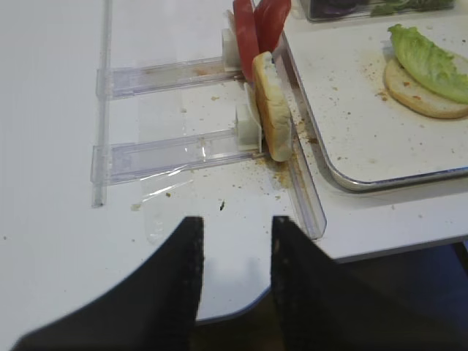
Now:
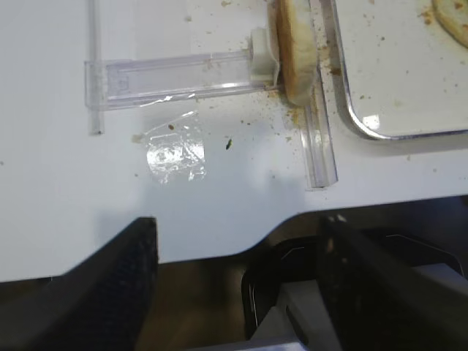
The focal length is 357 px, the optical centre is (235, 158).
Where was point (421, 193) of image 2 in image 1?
[412, 239]
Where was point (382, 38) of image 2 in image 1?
[349, 113]
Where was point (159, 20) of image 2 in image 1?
[159, 113]
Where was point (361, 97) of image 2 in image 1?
[338, 158]
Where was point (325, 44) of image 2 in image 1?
[300, 121]
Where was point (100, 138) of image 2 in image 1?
[102, 209]
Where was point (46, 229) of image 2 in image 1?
[39, 301]
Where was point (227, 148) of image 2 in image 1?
[220, 210]
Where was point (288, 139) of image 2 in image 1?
[277, 198]
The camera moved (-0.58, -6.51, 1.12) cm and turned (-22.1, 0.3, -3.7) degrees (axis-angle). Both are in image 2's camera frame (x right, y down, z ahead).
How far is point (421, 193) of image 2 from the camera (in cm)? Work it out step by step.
In image 1: (412, 239)
Lens distortion: small
Corrected for the turn = (412, 239) rotated by (22.1, -0.3, 3.7) degrees = (406, 111)
Disparity in y = 111 - 193 = -82 px
Pixels from centre = 111 - 158 = -47 px
Depth = (focal length * move down - pixels from centre * move ahead) / disparity = (357 * (-6.51) - (-47) * 1.12) / (-82) = (-2324.07 - (-52.64)) / (-82) = -2271.43 / (-82) = 27.7 cm
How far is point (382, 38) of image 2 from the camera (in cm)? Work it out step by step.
In image 1: (349, 113)
Lens distortion: small
Corrected for the turn = (349, 113) rotated by (22.1, -0.3, 3.7) degrees = (370, -33)
Disparity in y = -33 - 38 = -71 px
Pixels from centre = -33 - 158 = -191 px
Depth = (focal length * move down - pixels from centre * move ahead) / disparity = (357 * (-6.51) - (-191) * 1.12) / (-71) = (-2324.07 - (-213.92)) / (-71) = -2110.15 / (-71) = 29.7 cm
